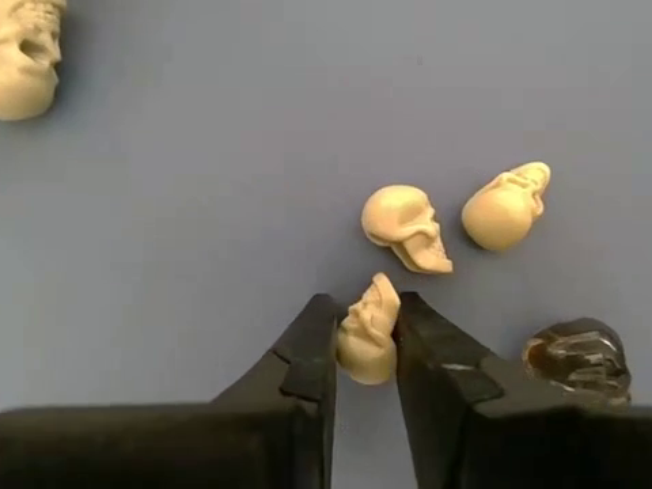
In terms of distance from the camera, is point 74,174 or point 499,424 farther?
point 74,174

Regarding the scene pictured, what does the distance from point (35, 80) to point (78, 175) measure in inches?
0.84

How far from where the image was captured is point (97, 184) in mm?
98

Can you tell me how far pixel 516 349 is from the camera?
0.321 ft

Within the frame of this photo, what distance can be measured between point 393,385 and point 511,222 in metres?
0.043

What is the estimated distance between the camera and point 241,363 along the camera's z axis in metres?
0.098

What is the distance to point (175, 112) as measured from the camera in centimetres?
9.8

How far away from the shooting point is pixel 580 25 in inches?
3.83

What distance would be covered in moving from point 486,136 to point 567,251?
0.103 feet

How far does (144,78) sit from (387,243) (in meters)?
0.065

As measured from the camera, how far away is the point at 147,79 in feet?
0.320

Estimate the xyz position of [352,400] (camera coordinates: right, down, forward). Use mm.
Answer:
(6, 35, 98)

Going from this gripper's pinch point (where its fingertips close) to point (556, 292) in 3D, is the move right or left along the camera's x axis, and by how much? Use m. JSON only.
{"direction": "right", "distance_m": 0.041}

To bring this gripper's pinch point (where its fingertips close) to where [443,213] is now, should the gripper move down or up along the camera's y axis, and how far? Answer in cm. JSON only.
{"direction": "up", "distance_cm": 2.5}

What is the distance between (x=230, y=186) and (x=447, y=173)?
0.048 m

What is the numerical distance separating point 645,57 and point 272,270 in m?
0.096

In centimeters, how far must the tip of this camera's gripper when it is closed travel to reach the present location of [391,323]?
2.0

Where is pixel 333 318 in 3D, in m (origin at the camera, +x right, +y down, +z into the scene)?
(0.001, 0.015, 0.087)

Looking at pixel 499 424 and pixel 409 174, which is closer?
pixel 499 424

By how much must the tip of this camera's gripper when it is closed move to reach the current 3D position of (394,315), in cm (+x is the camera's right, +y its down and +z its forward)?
(0.4, -0.3, -1.9)

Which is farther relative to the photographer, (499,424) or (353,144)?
(353,144)

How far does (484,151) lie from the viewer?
9.8cm

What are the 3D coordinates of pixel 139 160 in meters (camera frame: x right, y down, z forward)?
(-0.042, -0.019, 0.098)

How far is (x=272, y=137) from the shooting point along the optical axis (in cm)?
9.8

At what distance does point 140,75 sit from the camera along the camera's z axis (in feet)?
0.320
